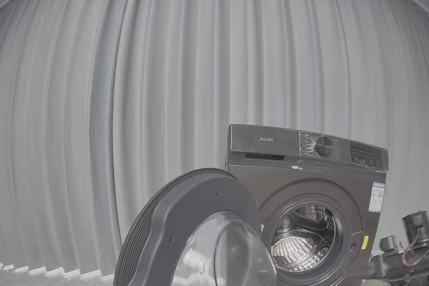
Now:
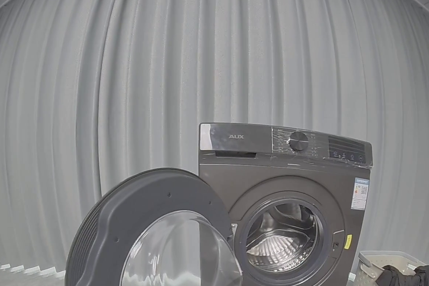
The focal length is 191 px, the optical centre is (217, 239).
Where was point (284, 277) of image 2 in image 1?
[304, 276]
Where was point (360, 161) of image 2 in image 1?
[378, 166]
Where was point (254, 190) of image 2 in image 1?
[281, 192]
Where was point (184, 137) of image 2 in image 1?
[199, 137]
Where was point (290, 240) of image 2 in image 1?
[304, 241]
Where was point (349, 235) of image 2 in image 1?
[366, 236]
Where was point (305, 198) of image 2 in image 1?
[327, 200]
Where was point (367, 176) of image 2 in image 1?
[383, 181]
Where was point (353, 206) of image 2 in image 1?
[370, 209]
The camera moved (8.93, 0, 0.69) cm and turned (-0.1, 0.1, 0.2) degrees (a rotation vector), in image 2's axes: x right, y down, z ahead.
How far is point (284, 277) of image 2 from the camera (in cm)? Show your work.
Match in image 1: (304, 276)
Lens distortion: too large to triangulate
Estimated depth ≈ 70.1 cm
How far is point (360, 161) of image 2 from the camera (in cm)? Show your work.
Match in image 1: (378, 166)
Lens distortion: too large to triangulate
Estimated depth ≈ 52.2 cm
